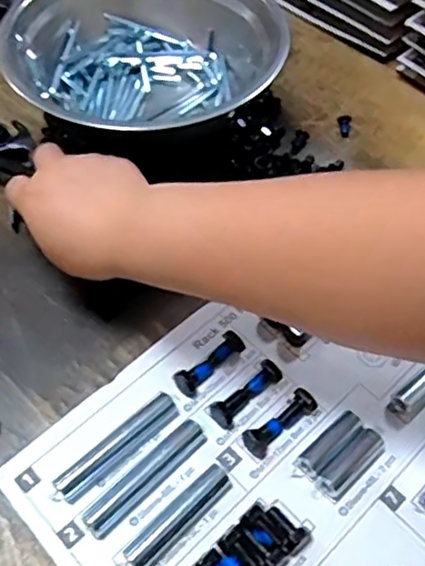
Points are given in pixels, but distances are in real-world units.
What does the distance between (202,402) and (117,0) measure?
0.347 m

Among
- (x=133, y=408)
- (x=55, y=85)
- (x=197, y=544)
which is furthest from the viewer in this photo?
(x=55, y=85)

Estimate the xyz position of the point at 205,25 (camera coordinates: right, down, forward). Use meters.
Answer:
(-0.007, -0.220, 0.536)

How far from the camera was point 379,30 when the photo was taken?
61.4 cm

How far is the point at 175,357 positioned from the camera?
431 millimetres

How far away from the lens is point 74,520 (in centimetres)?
36.4

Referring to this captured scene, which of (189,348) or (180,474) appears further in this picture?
(189,348)

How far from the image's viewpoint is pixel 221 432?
401 millimetres

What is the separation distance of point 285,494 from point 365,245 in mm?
171

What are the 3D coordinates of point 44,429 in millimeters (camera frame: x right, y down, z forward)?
(-109, 94, 398)

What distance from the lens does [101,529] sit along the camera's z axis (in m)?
0.363

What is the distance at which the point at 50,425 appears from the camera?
0.399 meters

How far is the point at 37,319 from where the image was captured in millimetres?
444

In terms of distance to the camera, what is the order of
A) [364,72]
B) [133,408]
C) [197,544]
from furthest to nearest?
1. [364,72]
2. [133,408]
3. [197,544]

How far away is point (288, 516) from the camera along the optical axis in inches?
14.75

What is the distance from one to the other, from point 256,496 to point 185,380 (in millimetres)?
83

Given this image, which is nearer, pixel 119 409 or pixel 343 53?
pixel 119 409

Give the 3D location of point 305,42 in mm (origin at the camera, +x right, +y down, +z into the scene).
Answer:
(95, -247, 648)

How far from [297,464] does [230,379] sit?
7.0 centimetres

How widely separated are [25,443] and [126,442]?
2.52 inches

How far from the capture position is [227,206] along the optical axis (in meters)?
0.334

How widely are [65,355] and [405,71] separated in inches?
16.88

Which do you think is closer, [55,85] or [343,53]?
[55,85]
